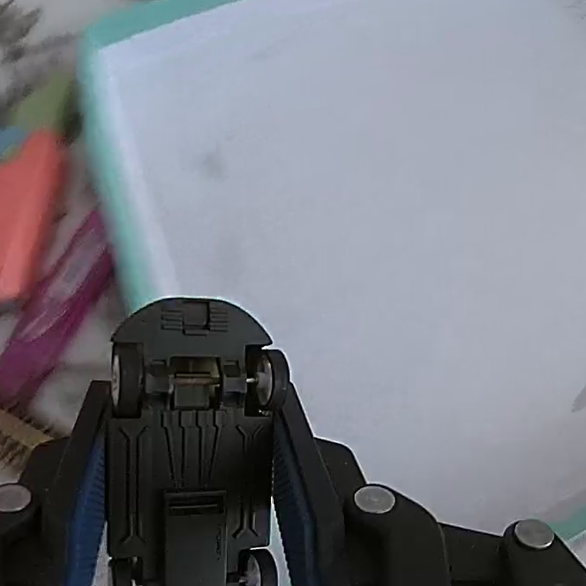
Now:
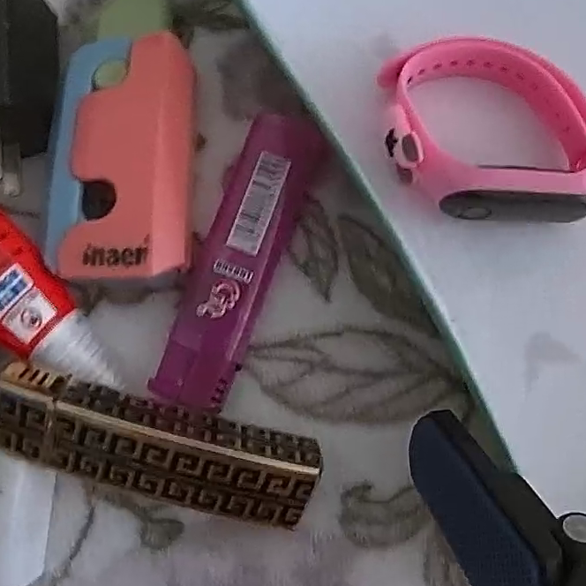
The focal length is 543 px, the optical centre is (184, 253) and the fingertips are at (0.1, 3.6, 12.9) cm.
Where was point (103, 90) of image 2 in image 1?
[3, 165]
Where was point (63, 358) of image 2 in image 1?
out of view
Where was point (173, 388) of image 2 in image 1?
out of view
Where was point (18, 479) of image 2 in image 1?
out of view
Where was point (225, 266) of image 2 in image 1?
[48, 303]
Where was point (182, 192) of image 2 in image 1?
[28, 249]
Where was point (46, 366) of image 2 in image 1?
out of view
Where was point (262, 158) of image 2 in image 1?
[91, 233]
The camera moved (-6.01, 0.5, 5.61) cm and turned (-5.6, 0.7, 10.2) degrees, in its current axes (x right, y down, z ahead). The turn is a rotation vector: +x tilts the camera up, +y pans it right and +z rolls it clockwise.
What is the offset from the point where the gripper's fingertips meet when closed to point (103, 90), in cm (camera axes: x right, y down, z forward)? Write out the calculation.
Match in image 1: (3, 165)
Lens distortion: too large to triangulate
Depth ≈ 14.4 cm
Right of the camera ≈ -2.2 cm
Down from the camera ≈ -4.5 cm
Offset = (right, down, depth) - fingertips = (-2.2, -4.5, 14.4) - (0.1, 3.6, 12.9) = (-2.3, -8.1, 1.5) cm
Between the fingers? no
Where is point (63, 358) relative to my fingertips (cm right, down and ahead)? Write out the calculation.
Match in image 1: out of view, so can't triangulate
Depth ≈ 13.6 cm
Right of the camera = (x - centre x) * depth / focal length = (63 - 184) * 13.6 / 543 = -3.0 cm
Down from the camera = (y - centre y) * depth / focal length = (358 - 253) * 13.6 / 543 = 2.6 cm
Offset = (right, down, depth) - fingertips = (-3.0, 2.6, 13.6) - (0.1, 3.6, 12.9) = (-3.1, -1.0, 0.7) cm
Between the fingers? maybe
